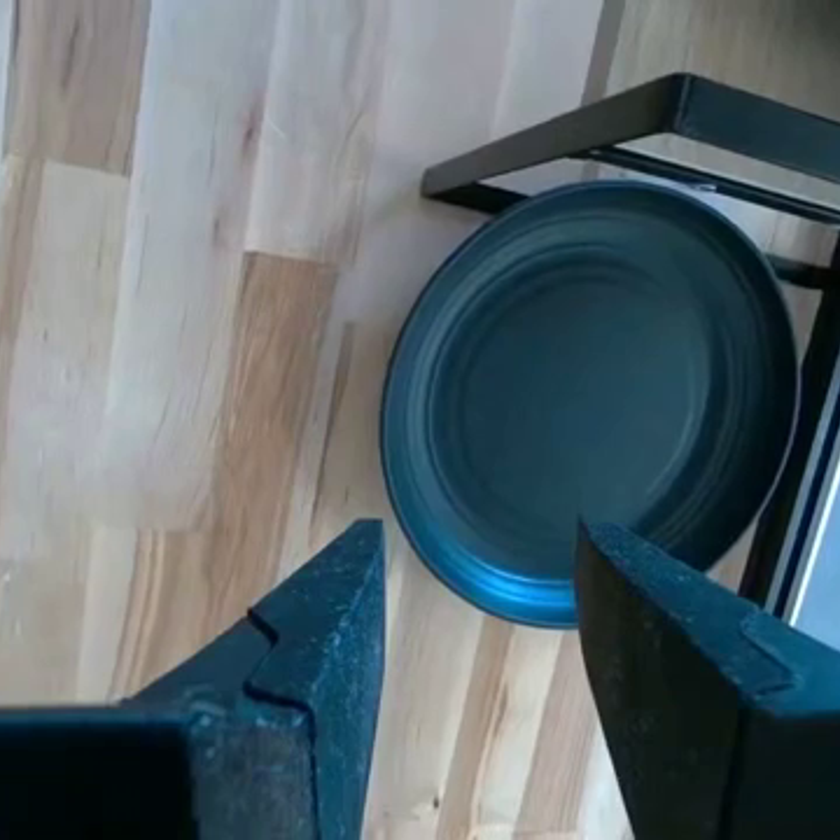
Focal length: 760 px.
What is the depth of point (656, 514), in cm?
36.8
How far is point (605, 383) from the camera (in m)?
0.348
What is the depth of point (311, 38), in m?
0.284
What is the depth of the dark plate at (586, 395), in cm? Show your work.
True span ≈ 19.4 cm
Opposite edges: (386, 483), (784, 311)
Span in the image = sqrt((784 - 386)^2 + (483 - 311)^2) = 434 px
Distance = focal length * true span / span in the image = 760 * 19.4 / 434 = 34.0 cm
